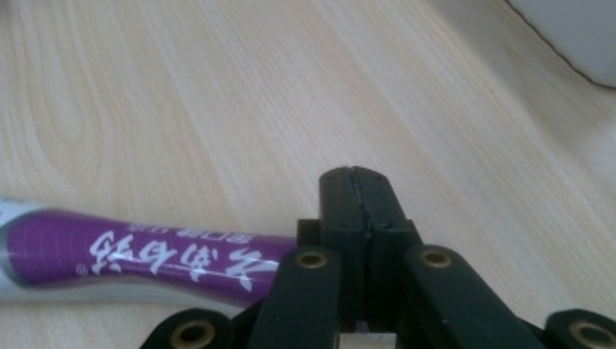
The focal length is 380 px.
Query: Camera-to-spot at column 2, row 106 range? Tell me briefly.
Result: About 7 inches.
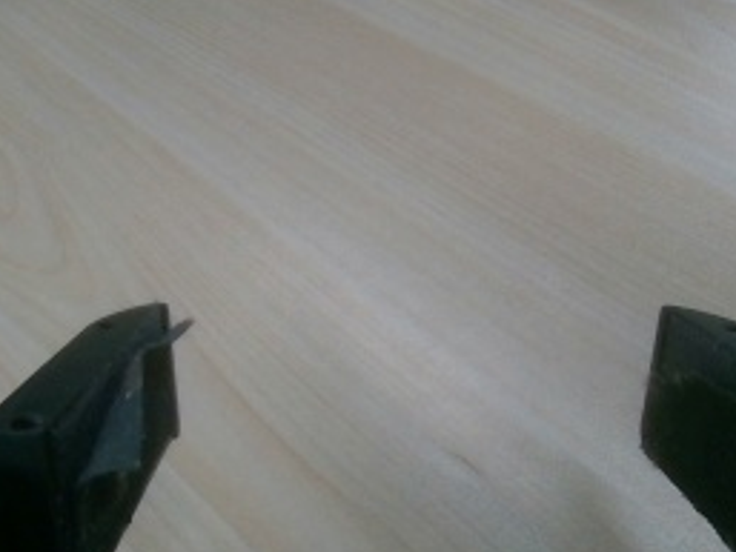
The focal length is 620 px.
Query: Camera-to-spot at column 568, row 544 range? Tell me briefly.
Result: About 5 inches.
